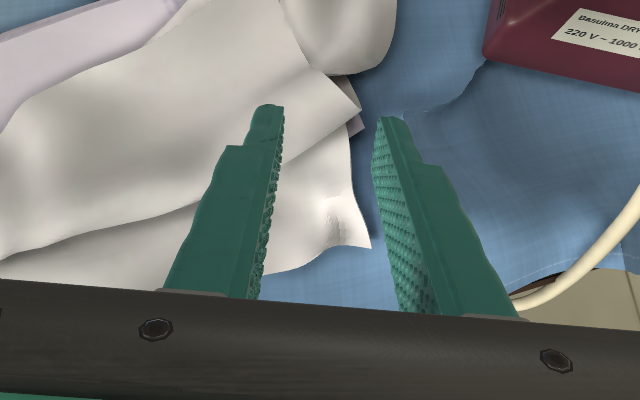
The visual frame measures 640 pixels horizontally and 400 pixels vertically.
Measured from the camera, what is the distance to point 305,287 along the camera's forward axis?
28.0 cm

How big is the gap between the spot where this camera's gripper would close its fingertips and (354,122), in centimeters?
6.9

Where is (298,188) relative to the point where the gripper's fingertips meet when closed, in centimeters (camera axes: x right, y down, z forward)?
(-1.5, 1.9, 6.6)

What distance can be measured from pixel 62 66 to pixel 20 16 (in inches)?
1.57

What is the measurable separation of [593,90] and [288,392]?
0.295m

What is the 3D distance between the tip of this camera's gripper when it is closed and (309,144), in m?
0.050

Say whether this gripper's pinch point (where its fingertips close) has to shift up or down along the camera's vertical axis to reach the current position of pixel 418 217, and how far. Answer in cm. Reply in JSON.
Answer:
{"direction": "down", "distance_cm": 3.0}

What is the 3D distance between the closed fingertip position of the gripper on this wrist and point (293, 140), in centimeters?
5.0

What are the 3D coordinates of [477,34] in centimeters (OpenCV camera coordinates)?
(9.0, -9.5, 29.0)

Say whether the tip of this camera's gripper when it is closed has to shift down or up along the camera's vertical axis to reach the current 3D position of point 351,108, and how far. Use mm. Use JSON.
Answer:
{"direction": "up", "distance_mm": 22}

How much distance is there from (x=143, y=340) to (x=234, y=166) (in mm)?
81

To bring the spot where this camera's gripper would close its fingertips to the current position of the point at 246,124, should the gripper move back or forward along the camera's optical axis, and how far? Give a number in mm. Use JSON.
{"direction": "forward", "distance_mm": 55}

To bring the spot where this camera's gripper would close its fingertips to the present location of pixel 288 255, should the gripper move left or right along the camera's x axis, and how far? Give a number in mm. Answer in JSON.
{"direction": "left", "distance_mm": 21}

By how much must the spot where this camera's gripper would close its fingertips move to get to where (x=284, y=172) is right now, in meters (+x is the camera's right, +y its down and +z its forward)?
(-0.022, 0.011, 0.062)

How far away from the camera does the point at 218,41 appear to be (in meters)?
0.273

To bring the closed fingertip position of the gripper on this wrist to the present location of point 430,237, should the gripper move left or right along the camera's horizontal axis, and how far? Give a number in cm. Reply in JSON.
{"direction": "right", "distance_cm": 2.3}

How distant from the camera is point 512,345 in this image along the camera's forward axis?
0.077 meters

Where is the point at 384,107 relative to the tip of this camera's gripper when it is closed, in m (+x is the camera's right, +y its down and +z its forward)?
(0.032, -0.026, 0.073)

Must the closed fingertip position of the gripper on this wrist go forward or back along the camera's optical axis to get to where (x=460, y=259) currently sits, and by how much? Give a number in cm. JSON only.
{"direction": "back", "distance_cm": 9.2}

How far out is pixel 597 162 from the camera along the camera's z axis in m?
0.290
